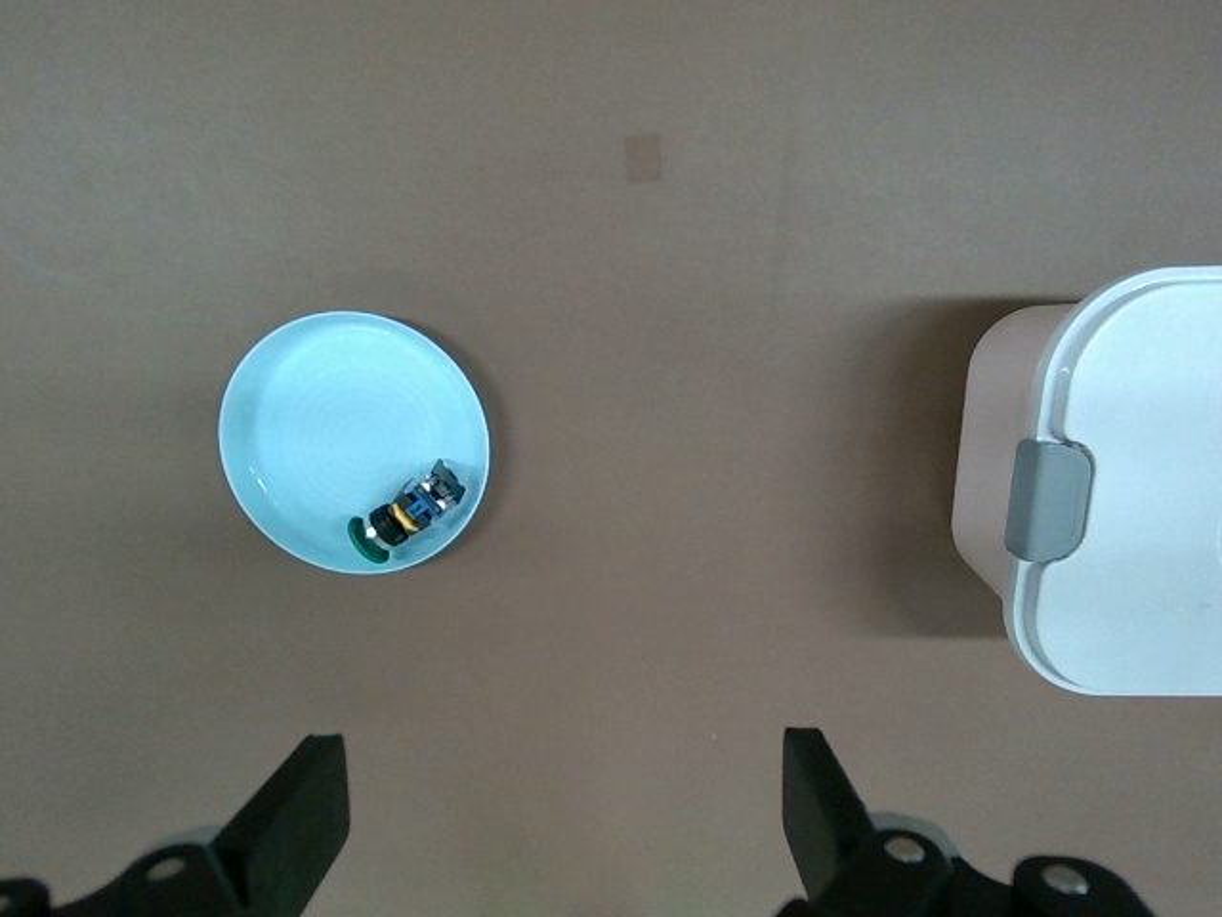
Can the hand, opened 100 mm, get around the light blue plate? no
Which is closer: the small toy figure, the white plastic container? the white plastic container
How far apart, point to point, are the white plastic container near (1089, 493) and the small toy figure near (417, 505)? 401 mm
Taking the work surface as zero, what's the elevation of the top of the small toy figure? 37 mm
